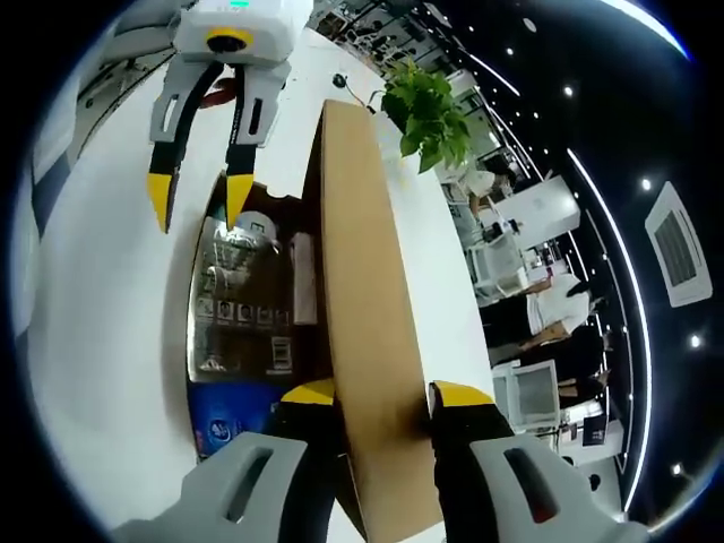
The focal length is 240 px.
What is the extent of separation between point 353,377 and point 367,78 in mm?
1517

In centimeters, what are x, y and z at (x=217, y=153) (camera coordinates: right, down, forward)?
(-25.9, -19.8, 28.2)

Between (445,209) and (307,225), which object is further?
(445,209)

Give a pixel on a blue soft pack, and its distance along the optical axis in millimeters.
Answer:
(232,413), 157 millimeters

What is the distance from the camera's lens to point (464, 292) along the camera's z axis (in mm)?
824

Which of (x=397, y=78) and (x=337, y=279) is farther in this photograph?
(x=397, y=78)

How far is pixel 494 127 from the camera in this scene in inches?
190.95

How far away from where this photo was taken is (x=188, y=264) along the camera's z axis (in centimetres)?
21.9

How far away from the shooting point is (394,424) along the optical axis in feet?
0.276

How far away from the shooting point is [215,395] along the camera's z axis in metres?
0.152

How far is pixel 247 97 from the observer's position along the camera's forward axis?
10.8cm

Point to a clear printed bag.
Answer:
(232, 300)

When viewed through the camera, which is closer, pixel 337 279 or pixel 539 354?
pixel 337 279

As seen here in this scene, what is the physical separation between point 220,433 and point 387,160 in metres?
0.813

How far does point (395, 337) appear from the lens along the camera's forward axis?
0.336 ft

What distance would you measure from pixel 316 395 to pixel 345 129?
0.537 ft

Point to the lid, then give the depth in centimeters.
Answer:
(362,272), 10.9 centimeters

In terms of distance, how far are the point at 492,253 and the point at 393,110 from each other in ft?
7.976

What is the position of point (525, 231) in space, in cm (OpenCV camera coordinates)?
(354.1, -106.1, 486.9)

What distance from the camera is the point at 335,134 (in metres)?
0.140

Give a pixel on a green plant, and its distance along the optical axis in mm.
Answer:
(430,113), 496 mm
